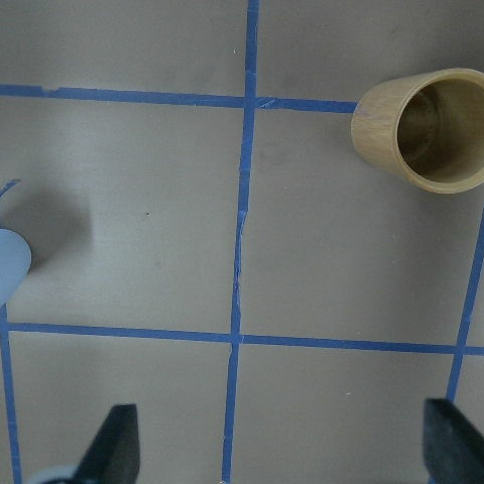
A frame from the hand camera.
Laterally, the wooden cup lies away from the gripper tips by 16 centimeters to the right.
The wooden cup is at a depth of 42 centimeters.
